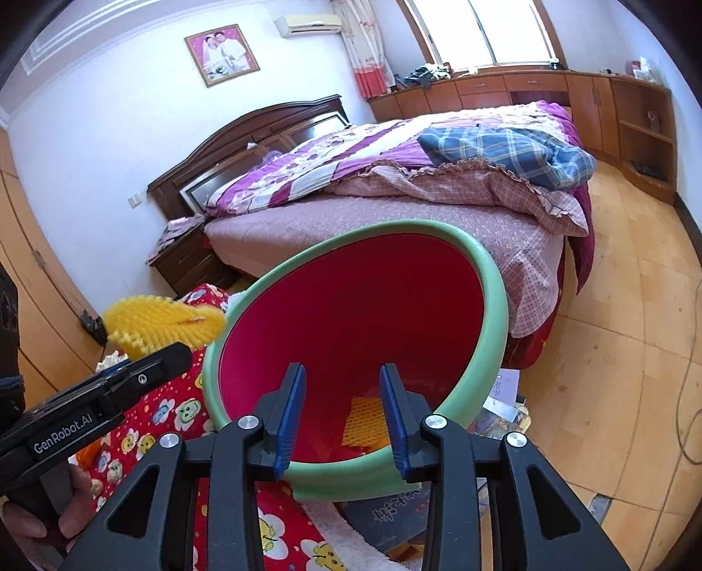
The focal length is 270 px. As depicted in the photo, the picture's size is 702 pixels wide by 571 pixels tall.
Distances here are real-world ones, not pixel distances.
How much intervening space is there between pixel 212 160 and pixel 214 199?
0.54 m

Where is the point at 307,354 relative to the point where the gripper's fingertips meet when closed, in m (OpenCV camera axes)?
(-0.045, 0.027, 0.184)

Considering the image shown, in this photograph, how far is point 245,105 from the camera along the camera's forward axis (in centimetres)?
179.7

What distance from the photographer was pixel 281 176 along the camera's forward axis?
1.54 metres

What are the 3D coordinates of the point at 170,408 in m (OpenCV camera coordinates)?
(-0.178, 0.109, 0.217)

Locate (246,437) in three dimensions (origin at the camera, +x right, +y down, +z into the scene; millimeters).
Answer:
(-29, 40, 68)

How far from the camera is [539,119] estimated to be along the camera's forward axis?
73.9cm

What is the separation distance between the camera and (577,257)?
1.655 ft

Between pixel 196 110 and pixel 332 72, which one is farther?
pixel 332 72

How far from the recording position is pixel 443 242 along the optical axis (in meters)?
0.21

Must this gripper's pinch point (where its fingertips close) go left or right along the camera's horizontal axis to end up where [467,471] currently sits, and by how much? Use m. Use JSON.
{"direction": "right", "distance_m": 0.030}

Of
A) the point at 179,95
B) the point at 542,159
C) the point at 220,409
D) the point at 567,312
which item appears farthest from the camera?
the point at 179,95

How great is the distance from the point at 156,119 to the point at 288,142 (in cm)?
120.1

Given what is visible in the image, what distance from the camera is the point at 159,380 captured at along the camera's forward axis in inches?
4.49

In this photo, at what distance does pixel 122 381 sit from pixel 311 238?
68.3cm

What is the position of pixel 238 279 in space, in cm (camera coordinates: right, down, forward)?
(-75.7, -14.9, 182.4)

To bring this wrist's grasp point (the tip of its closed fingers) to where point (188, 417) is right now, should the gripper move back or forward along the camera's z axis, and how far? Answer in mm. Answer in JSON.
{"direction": "forward", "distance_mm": 63}

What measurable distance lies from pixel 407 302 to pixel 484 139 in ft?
1.32

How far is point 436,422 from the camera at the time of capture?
7.4 centimetres

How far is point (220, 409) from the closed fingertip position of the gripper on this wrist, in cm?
10.7

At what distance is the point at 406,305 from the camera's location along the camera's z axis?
292 mm

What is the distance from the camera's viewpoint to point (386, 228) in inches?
10.30

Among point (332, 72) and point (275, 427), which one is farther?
point (332, 72)

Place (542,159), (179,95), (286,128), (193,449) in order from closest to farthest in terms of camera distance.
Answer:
1. (193,449)
2. (542,159)
3. (179,95)
4. (286,128)

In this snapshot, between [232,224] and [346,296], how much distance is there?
1212 mm

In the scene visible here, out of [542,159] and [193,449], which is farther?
[542,159]

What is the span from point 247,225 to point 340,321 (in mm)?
981
